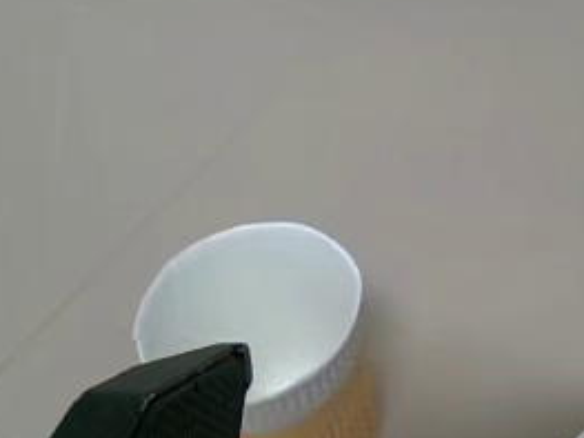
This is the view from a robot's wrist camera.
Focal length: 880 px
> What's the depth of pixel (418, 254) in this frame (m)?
0.39
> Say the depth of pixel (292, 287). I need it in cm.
31
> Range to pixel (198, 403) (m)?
0.09
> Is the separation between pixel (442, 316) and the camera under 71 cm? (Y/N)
Y.
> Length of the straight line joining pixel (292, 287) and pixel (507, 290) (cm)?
11
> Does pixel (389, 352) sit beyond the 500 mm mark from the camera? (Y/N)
N.
